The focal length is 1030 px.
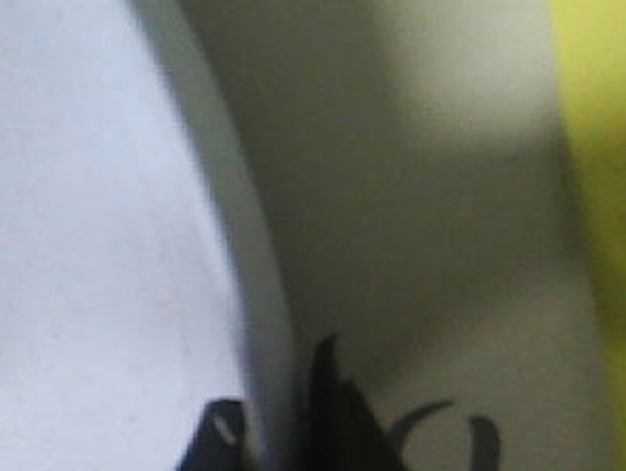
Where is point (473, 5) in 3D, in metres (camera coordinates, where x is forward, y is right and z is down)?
(0.121, 0.019, -0.027)

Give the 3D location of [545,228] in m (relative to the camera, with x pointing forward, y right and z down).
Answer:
(0.121, 0.027, -0.001)

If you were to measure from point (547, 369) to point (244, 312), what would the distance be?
0.118 ft

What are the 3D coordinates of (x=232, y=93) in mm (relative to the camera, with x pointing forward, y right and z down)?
(140, -11, -19)

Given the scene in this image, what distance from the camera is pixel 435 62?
12.4 cm

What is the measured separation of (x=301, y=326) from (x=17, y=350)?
0.04 m

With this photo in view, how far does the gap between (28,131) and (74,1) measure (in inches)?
0.81

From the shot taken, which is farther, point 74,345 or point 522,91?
point 74,345

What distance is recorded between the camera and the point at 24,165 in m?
0.14

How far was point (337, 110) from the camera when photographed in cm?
13.2

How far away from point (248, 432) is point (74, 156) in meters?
0.05

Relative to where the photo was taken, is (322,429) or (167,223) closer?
(322,429)

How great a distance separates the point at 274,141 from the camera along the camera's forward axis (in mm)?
138

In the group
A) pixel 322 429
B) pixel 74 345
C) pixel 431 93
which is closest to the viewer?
pixel 322 429

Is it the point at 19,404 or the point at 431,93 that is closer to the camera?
the point at 431,93

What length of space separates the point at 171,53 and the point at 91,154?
0.060ft

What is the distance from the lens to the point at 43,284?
147mm

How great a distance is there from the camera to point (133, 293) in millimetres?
139

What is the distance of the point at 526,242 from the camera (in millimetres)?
122

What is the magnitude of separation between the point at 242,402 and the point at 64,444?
0.05 m

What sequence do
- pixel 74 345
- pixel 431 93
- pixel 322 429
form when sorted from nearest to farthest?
pixel 322 429 < pixel 431 93 < pixel 74 345

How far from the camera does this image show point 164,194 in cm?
13.2

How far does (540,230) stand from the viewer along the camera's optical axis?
121 millimetres
